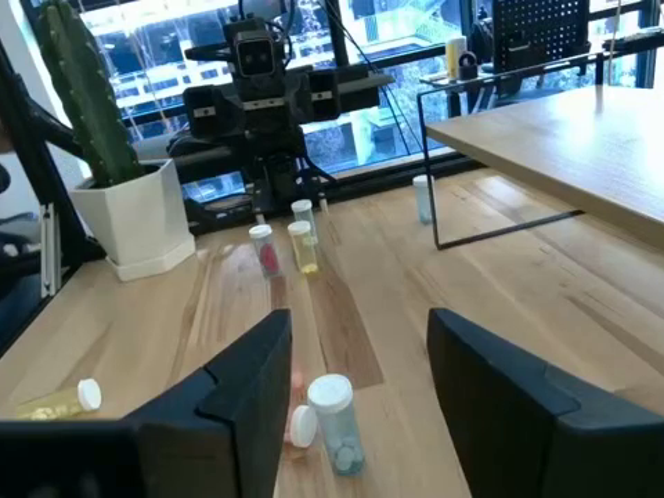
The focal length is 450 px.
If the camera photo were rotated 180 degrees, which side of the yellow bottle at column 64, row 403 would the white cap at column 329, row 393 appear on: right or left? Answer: left
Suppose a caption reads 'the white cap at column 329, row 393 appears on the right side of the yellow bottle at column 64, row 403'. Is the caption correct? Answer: yes
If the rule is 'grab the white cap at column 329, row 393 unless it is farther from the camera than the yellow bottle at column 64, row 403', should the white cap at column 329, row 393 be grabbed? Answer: yes
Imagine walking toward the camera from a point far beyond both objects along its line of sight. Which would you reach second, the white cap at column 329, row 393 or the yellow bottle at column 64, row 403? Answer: the white cap
